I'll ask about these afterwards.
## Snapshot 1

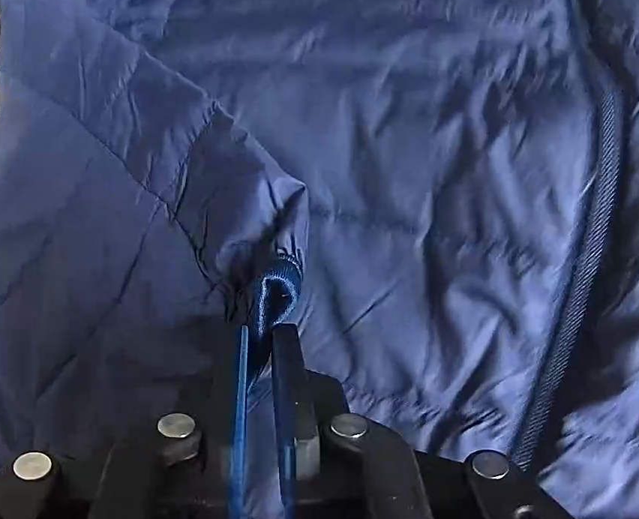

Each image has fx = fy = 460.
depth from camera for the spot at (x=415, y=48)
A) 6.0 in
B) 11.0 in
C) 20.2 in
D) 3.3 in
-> A) 6.0 in
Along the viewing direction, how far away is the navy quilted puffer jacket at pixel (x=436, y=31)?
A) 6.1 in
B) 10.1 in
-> A) 6.1 in
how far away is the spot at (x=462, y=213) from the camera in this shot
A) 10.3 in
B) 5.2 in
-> B) 5.2 in
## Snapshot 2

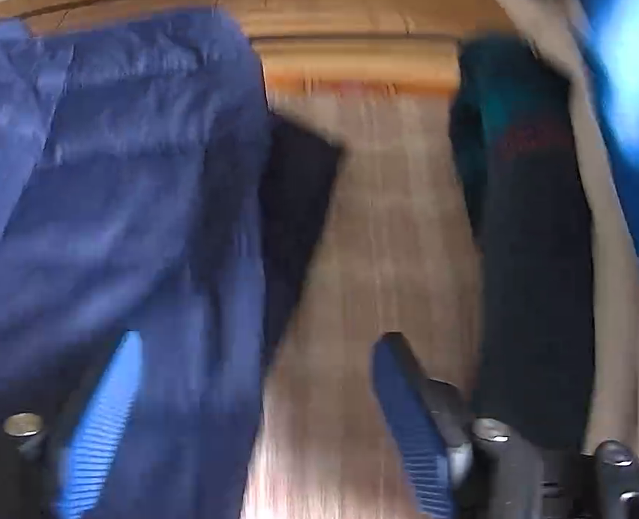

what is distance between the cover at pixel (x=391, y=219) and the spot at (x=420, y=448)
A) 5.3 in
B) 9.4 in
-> A) 5.3 in
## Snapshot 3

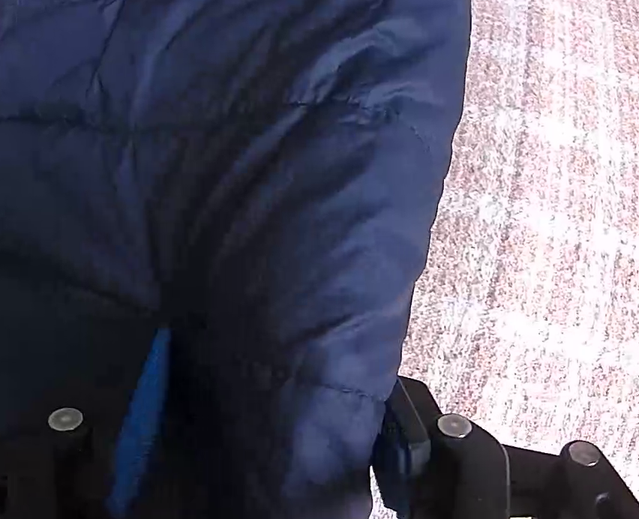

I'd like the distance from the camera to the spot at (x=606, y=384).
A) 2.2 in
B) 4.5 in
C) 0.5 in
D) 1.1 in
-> B) 4.5 in
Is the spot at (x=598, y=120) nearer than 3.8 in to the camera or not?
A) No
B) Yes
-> A) No
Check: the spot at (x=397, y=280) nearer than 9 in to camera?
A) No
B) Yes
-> B) Yes
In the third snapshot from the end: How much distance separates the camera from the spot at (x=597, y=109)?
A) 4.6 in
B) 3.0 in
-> A) 4.6 in
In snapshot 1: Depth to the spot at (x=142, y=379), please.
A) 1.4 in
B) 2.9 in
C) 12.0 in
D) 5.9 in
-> D) 5.9 in
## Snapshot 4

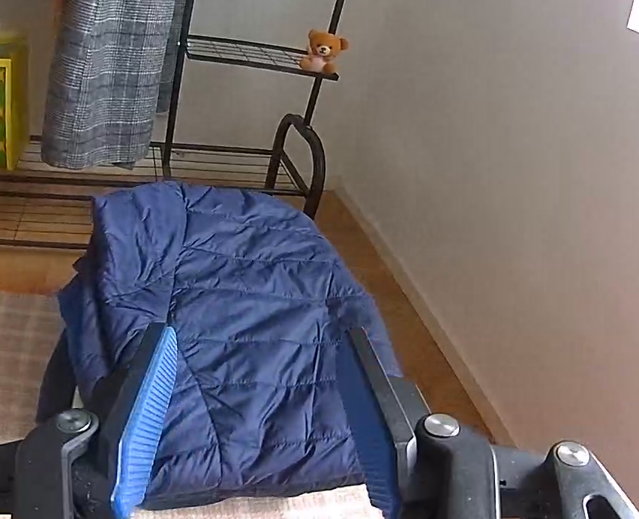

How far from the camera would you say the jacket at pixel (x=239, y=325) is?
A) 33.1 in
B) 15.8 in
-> B) 15.8 in
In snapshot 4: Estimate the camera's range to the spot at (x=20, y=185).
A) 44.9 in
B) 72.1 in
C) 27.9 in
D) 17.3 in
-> A) 44.9 in
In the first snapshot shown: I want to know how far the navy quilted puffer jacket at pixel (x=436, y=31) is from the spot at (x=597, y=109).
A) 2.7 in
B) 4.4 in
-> A) 2.7 in
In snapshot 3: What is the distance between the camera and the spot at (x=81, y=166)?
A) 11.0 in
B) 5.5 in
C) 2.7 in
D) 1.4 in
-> B) 5.5 in
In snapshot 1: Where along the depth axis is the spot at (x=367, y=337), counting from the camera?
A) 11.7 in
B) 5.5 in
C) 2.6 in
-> B) 5.5 in
